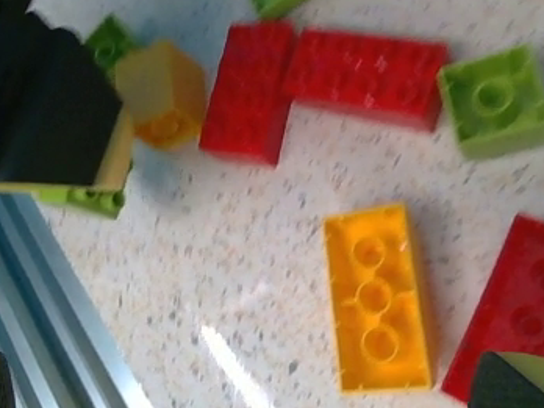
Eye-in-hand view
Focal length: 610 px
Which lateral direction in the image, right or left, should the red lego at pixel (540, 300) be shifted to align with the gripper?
left
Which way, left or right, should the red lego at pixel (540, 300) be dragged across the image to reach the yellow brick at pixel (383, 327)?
left
